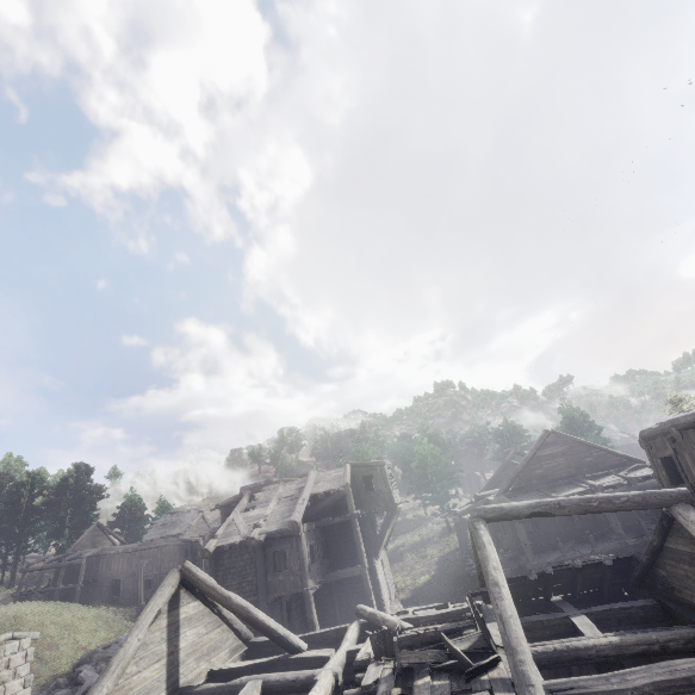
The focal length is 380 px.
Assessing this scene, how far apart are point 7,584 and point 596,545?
71709mm

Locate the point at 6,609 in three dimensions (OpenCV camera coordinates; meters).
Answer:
(-21.58, 16.80, 24.40)

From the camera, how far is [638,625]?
10.0 meters

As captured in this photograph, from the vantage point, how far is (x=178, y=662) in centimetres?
1104

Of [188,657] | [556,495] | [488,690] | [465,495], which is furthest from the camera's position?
[465,495]

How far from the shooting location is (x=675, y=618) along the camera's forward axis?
974cm

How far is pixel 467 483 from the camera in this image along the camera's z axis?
6844 cm

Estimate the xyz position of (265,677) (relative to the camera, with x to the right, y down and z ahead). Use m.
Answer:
(-2.23, 9.10, 10.36)

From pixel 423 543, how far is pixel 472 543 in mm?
29263

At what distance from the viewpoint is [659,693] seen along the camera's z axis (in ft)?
21.4

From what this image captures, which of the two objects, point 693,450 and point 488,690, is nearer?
point 488,690

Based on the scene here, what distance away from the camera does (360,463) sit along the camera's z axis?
25.1 m

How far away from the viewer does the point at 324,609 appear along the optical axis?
73.0 ft

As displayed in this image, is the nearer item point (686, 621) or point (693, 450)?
point (686, 621)

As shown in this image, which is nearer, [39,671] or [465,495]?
[39,671]

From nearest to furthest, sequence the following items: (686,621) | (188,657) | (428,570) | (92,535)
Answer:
1. (686,621)
2. (188,657)
3. (428,570)
4. (92,535)

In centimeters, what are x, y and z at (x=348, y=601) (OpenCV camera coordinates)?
(10, 1502, 2215)

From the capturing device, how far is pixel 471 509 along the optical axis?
2630 centimetres

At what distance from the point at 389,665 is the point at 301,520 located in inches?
457

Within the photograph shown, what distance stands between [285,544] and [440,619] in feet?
30.1

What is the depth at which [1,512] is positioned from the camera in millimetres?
54200

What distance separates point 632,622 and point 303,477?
18663 millimetres

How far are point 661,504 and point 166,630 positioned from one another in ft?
45.0
